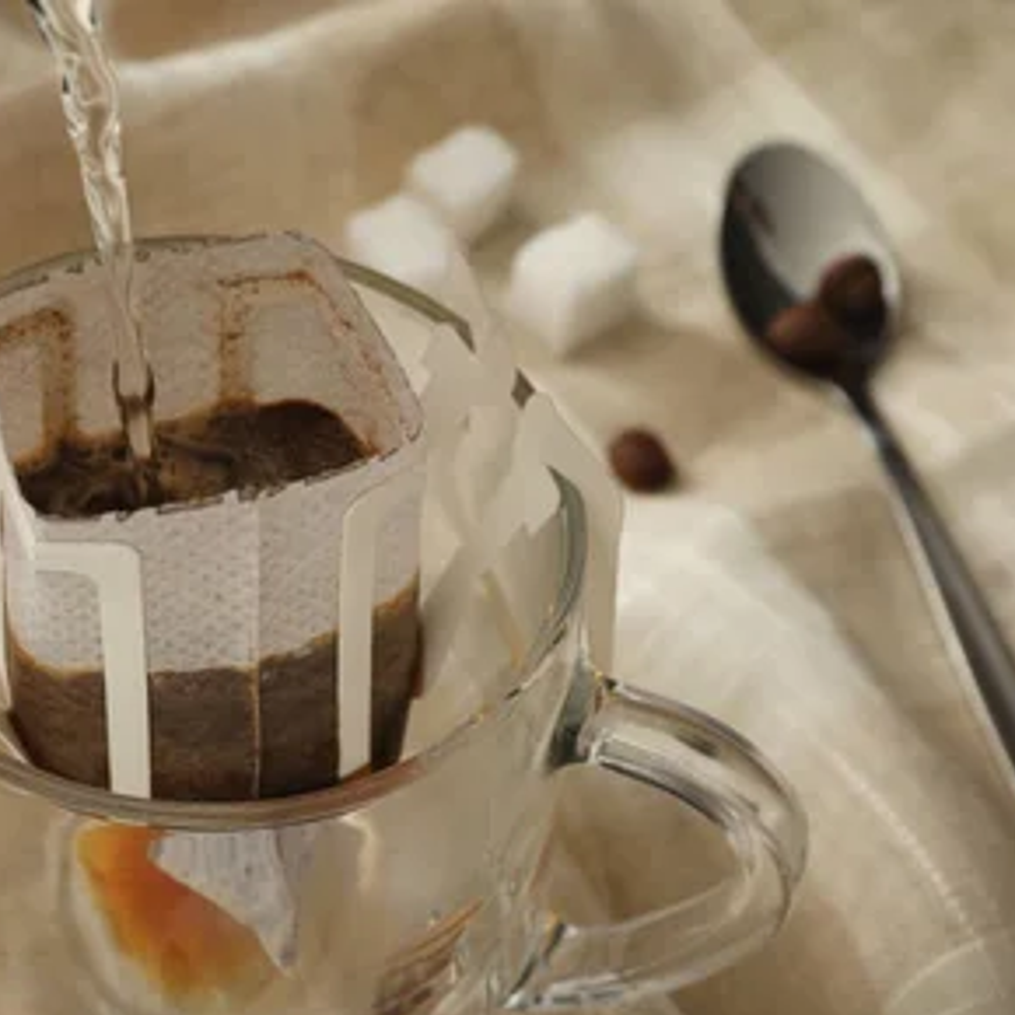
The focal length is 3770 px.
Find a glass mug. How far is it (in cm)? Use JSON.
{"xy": [180, 971], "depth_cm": 43.2}
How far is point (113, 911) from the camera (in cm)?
42.5
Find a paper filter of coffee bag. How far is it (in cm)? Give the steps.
Pixel: (225, 572)
Endpoints: (183, 250), (225, 796)
Apparent span = √((225 - 183)² + (796 - 250)²) = 548 px
True span ≈ 5.9 cm
Depth = focal length × true span / apparent span = 3770 × 5.9 / 548 = 40.6 cm
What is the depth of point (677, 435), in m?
0.538
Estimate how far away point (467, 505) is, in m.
0.439
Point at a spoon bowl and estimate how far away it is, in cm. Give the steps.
Pixel: (799, 250)
Endpoints: (750, 152), (862, 372)
Apparent span = √((862 - 750)² + (372 - 152)²) = 247 px
True span ≈ 3.6 cm
Depth = focal length × true span / apparent span = 3770 × 3.6 / 247 = 54.9 cm
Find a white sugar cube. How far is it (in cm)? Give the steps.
Pixel: (572, 281)
Endpoints: (530, 330), (617, 232)
Apparent span = √((617 - 530)² + (330 - 232)²) = 131 px
True span ≈ 1.9 cm
Depth = focal length × true span / apparent span = 3770 × 1.9 / 131 = 54.7 cm
